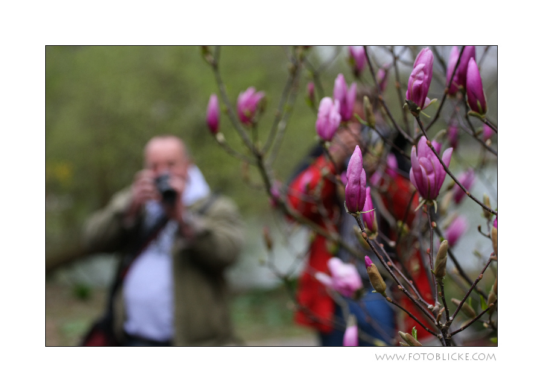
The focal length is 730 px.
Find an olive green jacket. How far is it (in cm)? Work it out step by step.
Location: (187, 264)
Edges: (112, 198), (235, 339)
Size in pixels = sqrt((235 - 112)^2 + (339 - 198)^2) = 187 px
True size ≈ 77.6 cm
Distance from the camera = focal length * true size / size in pixels = 730 * 77.6 / 187 = 302.9 cm
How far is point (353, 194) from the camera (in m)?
1.664
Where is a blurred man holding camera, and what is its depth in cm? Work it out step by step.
Location: (169, 251)
Edges: (160, 137), (178, 345)
Size in pixels = sqrt((178 - 160)^2 + (345 - 137)^2) = 209 px
True size ≈ 85.7 cm
Distance from the camera = focal length * true size / size in pixels = 730 * 85.7 / 209 = 299.3 cm
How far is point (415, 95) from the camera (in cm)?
172.8
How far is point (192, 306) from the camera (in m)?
2.963
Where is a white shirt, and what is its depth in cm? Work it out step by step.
Location: (157, 271)
Edges: (139, 335), (190, 166)
Size in pixels = sqrt((190 - 139)^2 + (335 - 166)^2) = 177 px
True size ≈ 71.2 cm
Distance from the camera = focal length * true size / size in pixels = 730 * 71.2 / 177 = 293.6 cm
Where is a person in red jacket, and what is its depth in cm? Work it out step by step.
Location: (335, 219)
Edges: (358, 94), (358, 344)
Size in pixels = 344 - 94 = 250 px
True size ≈ 82.5 cm
Distance from the camera = focal length * true size / size in pixels = 730 * 82.5 / 250 = 240.9 cm
